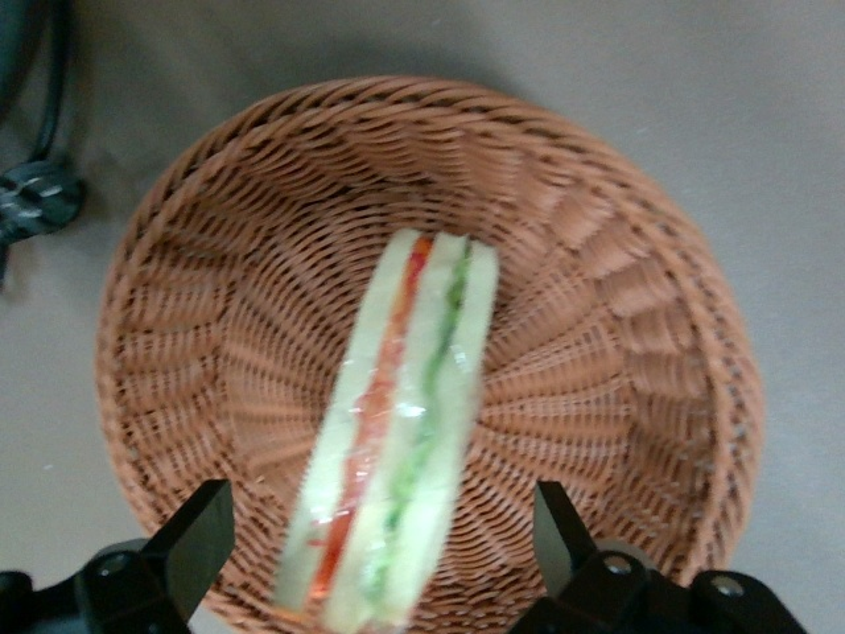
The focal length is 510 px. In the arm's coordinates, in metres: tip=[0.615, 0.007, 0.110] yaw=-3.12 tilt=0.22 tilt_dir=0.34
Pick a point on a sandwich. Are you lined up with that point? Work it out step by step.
Sandwich: pixel (395, 431)
Spot straight below the gripper: (389, 486)
Error right in the picture ≈ 0.000 m
Error up in the picture ≈ 0.014 m
Picture right, in the arm's axes = (cos(yaw), sin(yaw)) = (cos(-3.12), sin(-3.12)) = (-1.000, -0.022)
Picture up, in the arm's axes = (-sin(yaw), cos(yaw)) = (0.022, -1.000)
Move = error right * picture right + error up * picture up = 0.000 * (-1.000, -0.022) + 0.014 * (0.022, -1.000) = (0.000, -0.014) m
Goal = tip + move = (0.615, 0.007) + (0.000, -0.014) = (0.615, -0.007) m
Length of the move = sqrt(0.000^2 + (-0.014)^2) = 0.014 m
Lined up (within 0.02 m)? 0.014 < 0.02, so yes
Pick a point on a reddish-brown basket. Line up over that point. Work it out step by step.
Reddish-brown basket: pixel (660, 344)
Spot straight below the gripper: (389, 486)
Error right in the picture ≈ 0.096 m
Error up in the picture ≈ 0.032 m
Picture right, in the arm's axes = (cos(yaw), sin(yaw)) = (cos(-3.12), sin(-3.12)) = (-1.000, -0.022)
Picture up, in the arm's axes = (-sin(yaw), cos(yaw)) = (0.022, -1.000)
Move = error right * picture right + error up * picture up = 0.096 * (-1.000, -0.022) + 0.032 * (0.022, -1.000) = (-0.095, -0.034) m
Goal = tip + move = (0.615, 0.007) + (-0.095, -0.034) = (0.520, -0.027) m
Length of the move = sqrt((-0.095)^2 + (-0.034)^2) = 0.101 m
Lined up to begin with (within 0.02 m)? 0.101 >= 0.02, so no
